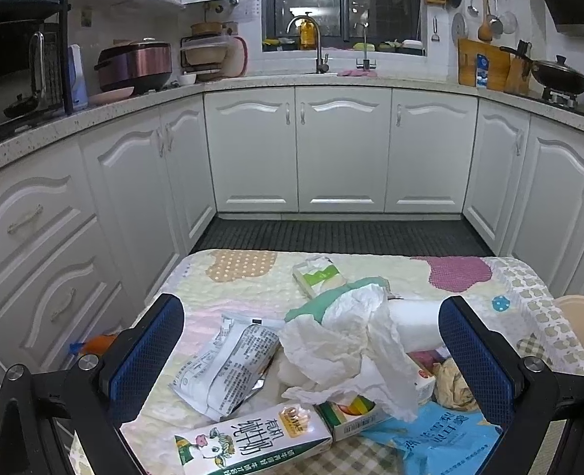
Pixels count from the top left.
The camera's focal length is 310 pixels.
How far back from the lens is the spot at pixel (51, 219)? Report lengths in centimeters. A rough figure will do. 52 cm or so.
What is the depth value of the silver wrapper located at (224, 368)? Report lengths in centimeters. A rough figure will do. Maybe 28 cm.
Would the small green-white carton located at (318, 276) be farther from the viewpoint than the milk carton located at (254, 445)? yes
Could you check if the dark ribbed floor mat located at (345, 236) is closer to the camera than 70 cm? no
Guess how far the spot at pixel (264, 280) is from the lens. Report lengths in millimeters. Around 432 mm.
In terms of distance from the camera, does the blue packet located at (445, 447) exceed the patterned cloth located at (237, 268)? no
